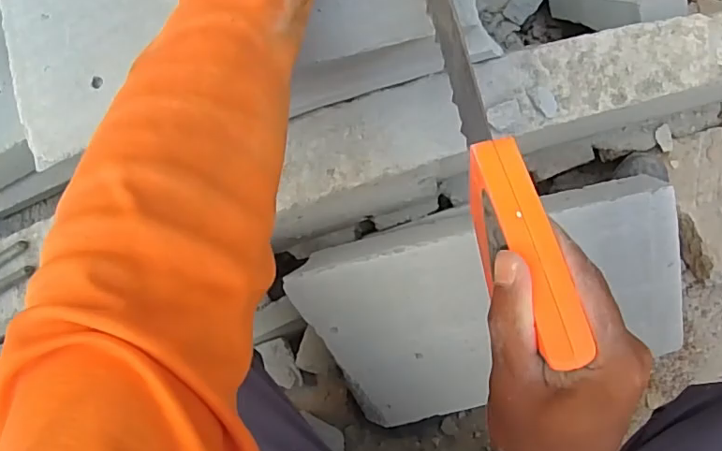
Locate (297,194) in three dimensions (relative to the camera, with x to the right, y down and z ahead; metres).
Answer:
(-0.052, -0.026, 0.478)

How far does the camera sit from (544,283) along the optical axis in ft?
0.798

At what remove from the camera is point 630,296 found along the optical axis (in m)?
0.568

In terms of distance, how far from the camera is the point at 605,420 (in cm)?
23.0

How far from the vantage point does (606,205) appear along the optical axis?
54.9 centimetres

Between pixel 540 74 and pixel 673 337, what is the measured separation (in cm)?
35.5

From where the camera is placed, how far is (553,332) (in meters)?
0.234

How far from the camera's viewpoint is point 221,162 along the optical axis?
0.217 metres

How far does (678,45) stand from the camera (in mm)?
457

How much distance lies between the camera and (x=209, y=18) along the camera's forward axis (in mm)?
239

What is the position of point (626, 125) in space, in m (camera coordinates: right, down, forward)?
(0.317, -0.128, 0.637)

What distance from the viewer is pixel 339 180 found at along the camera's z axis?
0.474m

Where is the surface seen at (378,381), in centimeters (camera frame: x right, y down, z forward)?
(1.8, 16.6, 60.0)
